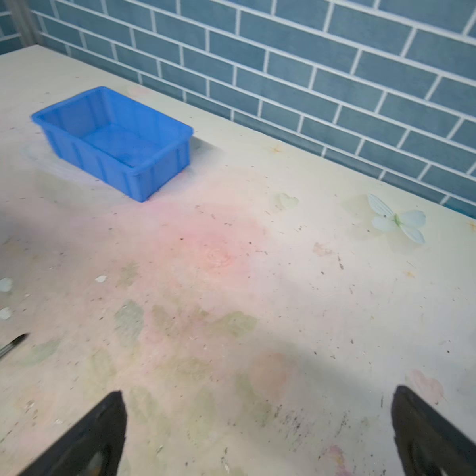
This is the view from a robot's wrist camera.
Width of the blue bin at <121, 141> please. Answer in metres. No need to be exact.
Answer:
0.14 metres
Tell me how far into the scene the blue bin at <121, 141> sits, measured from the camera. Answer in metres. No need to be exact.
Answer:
0.47 metres
